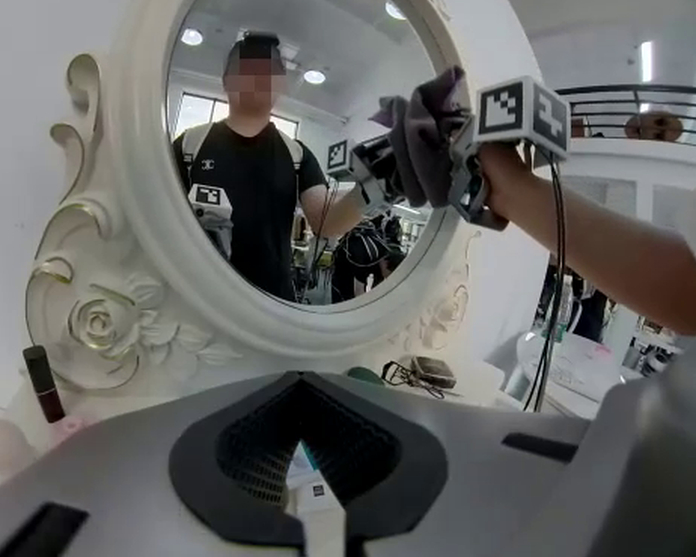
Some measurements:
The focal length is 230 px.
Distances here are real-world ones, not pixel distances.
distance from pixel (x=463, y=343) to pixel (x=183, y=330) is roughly 54cm
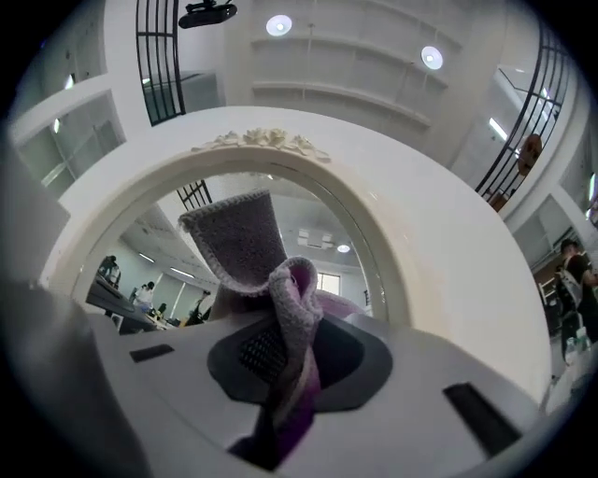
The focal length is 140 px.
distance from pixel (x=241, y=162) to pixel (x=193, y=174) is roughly 11cm
